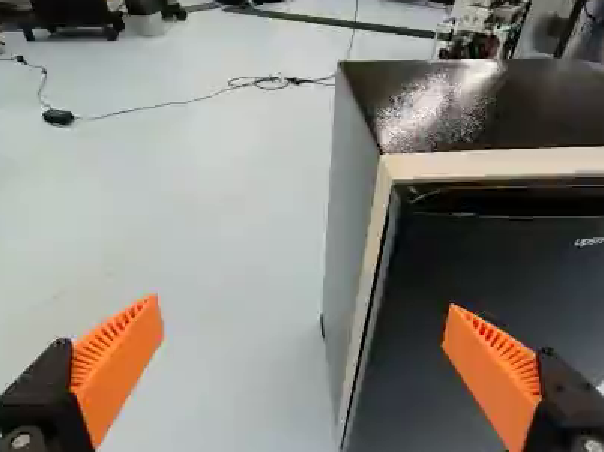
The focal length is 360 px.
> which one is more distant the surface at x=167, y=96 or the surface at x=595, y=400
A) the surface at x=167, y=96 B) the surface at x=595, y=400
A
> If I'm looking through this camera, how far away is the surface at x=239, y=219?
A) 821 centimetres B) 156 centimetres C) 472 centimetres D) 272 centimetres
B
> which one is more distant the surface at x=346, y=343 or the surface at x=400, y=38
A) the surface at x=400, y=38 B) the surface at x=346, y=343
A
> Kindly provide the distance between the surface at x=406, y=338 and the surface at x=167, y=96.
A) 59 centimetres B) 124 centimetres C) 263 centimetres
C
